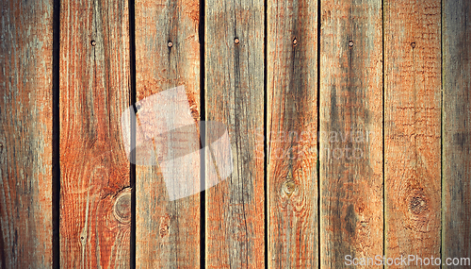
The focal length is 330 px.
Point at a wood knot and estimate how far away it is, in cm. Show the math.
Position in the image: (122, 207)
Endpoints: (121, 222), (126, 188)
Size in the image = √((126 - 121)² + (222 - 188)²) = 34 px
Physical size ≈ 5.2 cm
Distance from the camera = focal length × physical size / size in the image = 330 × 5.2 / 34 = 50.5 cm
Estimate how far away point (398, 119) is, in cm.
51.7
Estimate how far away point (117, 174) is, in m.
0.502
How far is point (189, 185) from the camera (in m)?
0.506
